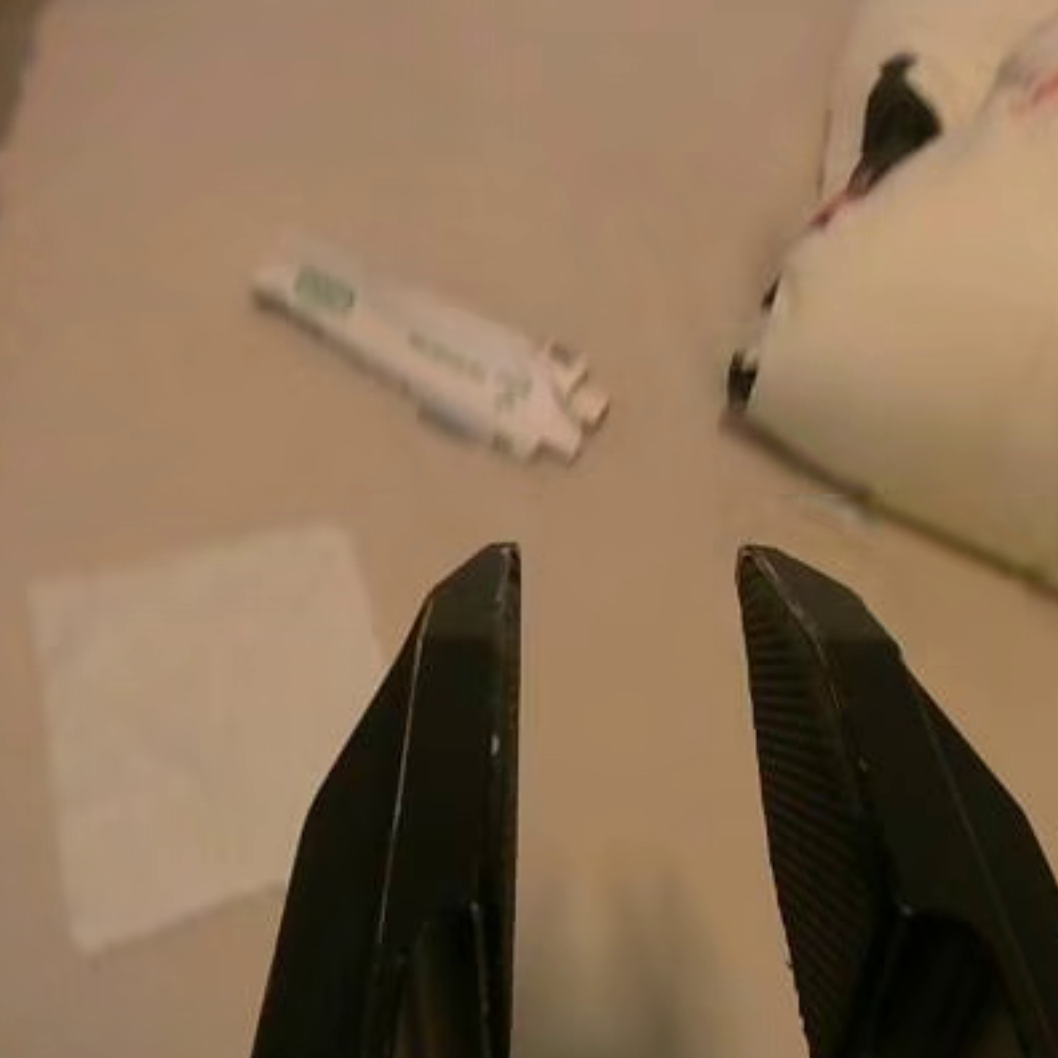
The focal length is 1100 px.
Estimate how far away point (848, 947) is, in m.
0.07
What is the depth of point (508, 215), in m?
0.50
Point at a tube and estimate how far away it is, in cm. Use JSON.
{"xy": [431, 356], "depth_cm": 41.0}
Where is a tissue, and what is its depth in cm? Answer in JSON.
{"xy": [212, 720], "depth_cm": 31.6}
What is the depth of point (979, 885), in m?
0.07
